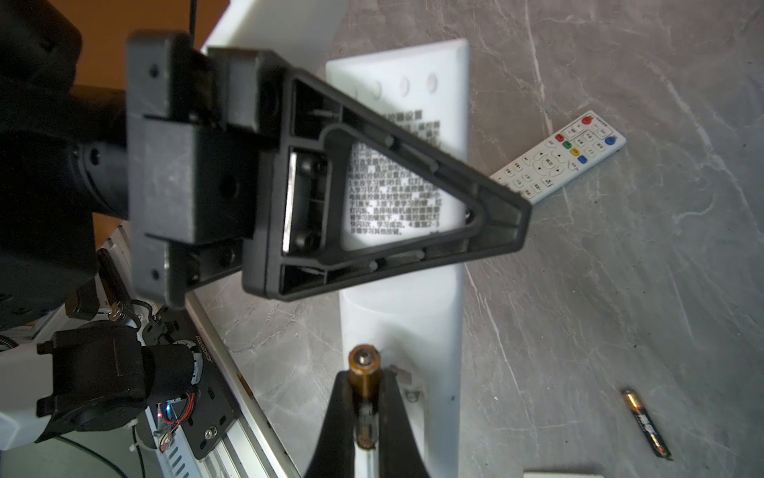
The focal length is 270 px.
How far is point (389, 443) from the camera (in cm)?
6.4
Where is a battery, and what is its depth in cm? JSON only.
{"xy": [632, 400], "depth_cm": 22.0}
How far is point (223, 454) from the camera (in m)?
0.320
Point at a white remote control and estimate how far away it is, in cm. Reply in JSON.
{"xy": [569, 153], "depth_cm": 28.0}
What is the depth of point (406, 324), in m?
0.097
